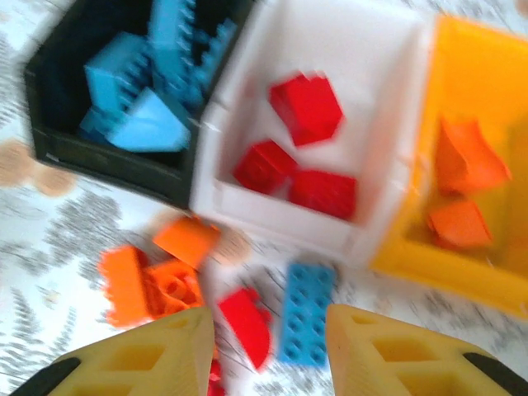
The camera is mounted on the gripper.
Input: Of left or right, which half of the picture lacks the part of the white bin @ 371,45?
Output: left
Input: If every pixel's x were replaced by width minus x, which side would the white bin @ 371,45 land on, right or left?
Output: left
